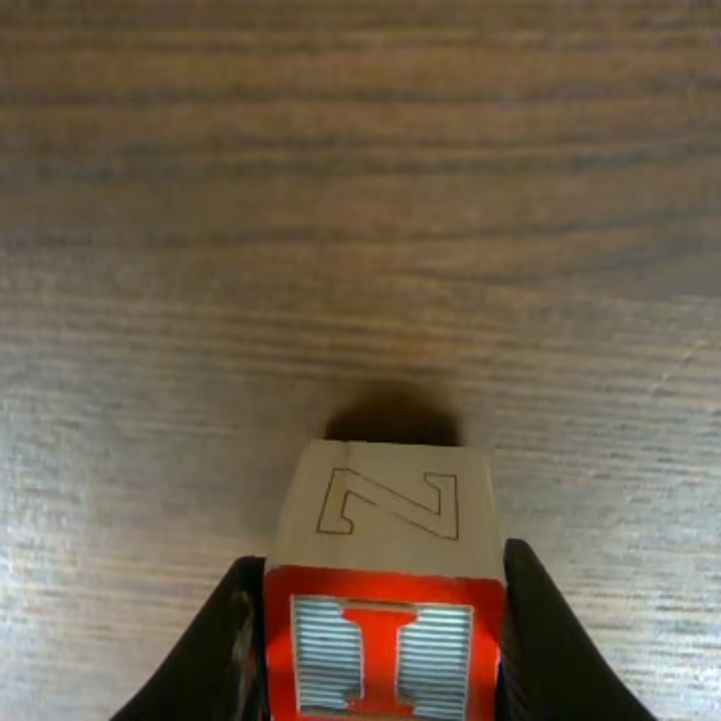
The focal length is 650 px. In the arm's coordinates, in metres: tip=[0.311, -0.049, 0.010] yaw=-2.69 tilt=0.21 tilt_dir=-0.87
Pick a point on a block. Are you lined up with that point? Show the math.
Block: at (387, 567)
Going straight down, the gripper lands at: (361, 591)
Gap right in the picture: about 0.003 m
Gap up in the picture: about 0.012 m
Picture right, in the arm's axes = (cos(yaw), sin(yaw)) = (cos(-2.69), sin(-2.69)) = (-0.900, -0.436)
Picture up, in the arm's axes = (-sin(yaw), cos(yaw)) = (0.436, -0.900)
Move = gap right * picture right + gap up * picture up = 0.003 * (-0.900, -0.436) + 0.012 * (0.436, -0.900) = (0.003, -0.012) m
New position = tip + move = (0.311, -0.049) + (0.003, -0.012) = (0.314, -0.061) m
Distance to move = sqrt(0.003^2 + (-0.012)^2) = 0.012 m
Lined up (within 0.02 m)? 0.012 < 0.02, so yes
